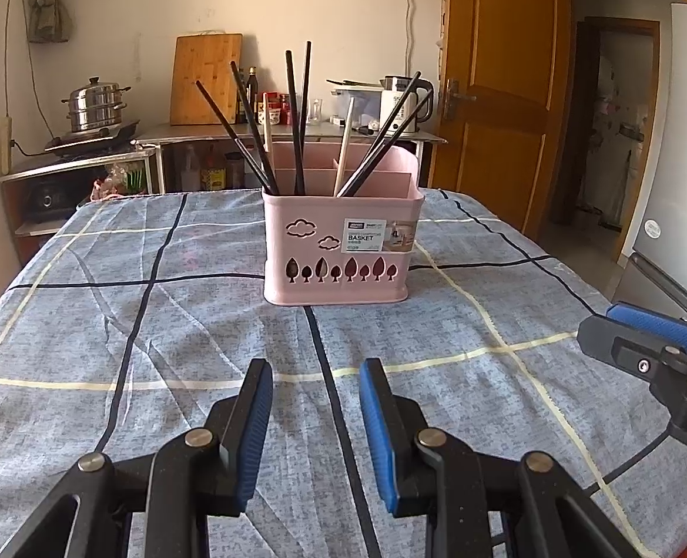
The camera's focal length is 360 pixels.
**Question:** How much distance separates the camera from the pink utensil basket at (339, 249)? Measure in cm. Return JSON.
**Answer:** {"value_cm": 33.6}

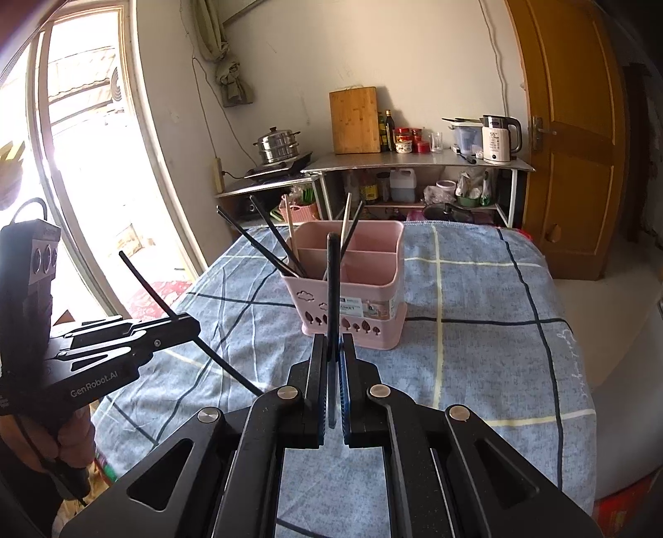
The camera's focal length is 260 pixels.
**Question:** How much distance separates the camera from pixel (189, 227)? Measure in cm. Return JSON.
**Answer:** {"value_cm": 138.3}

